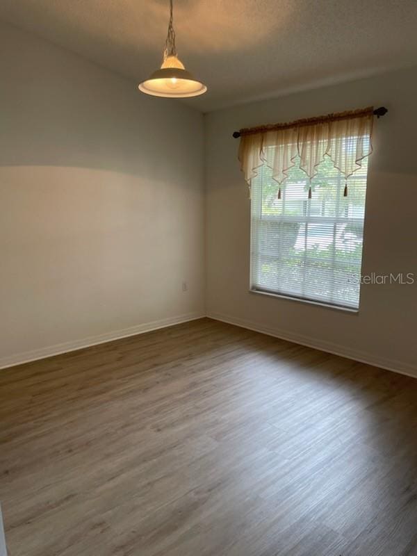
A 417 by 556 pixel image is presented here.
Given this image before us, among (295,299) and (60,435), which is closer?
(60,435)

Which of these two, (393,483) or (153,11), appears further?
(153,11)

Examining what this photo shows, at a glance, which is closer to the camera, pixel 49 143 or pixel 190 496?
pixel 190 496

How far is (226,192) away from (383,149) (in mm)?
1901

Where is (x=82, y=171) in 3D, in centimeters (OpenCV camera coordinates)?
(-125, -106, 392)

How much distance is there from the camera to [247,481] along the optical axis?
6.97ft

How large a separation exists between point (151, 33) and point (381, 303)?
3.01m

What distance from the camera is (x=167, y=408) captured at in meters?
2.89

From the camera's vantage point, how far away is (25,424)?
2695 mm

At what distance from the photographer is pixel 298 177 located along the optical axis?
4035mm

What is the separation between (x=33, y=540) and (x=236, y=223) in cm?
364

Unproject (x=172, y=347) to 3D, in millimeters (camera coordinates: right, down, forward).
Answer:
(-382, 724, 4148)

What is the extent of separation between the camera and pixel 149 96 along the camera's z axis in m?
4.33

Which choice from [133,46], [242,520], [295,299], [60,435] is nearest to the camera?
[242,520]

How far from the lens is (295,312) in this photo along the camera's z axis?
14.0 feet

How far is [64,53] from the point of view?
3672mm

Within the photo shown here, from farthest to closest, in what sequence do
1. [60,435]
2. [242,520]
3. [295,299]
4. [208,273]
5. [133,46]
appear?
[208,273]
[295,299]
[133,46]
[60,435]
[242,520]

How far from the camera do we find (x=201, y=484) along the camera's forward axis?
2107mm

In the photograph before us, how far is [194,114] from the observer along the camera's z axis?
15.7 ft

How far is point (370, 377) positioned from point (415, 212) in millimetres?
1433

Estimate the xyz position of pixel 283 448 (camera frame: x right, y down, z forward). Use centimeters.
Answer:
(46, 104, 241)

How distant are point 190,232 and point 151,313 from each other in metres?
1.12

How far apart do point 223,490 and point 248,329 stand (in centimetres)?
277
